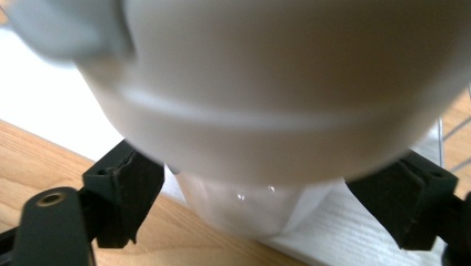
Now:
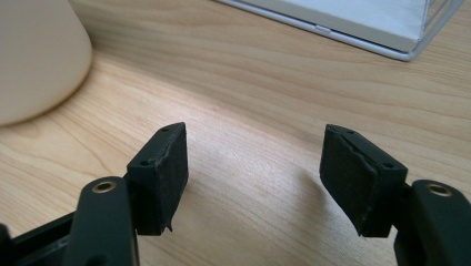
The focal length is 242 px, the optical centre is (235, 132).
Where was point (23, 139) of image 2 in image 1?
out of view
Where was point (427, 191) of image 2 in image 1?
on the gripper
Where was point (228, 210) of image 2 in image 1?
out of view
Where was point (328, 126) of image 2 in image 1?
out of view
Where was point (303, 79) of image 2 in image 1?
out of view
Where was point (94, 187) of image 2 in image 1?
on the gripper
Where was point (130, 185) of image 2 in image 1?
on the gripper
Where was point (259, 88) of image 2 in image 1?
out of view
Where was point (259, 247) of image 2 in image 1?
out of view
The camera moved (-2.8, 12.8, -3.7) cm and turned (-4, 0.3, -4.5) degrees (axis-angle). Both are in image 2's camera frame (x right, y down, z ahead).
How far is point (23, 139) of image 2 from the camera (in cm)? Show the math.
Same point in image 1: out of view, so can't triangulate
Estimated depth ≈ 12.2 cm
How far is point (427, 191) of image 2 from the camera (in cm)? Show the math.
Same point in image 1: it moves with the camera, so can't triangulate
Estimated depth ≈ 6.1 cm
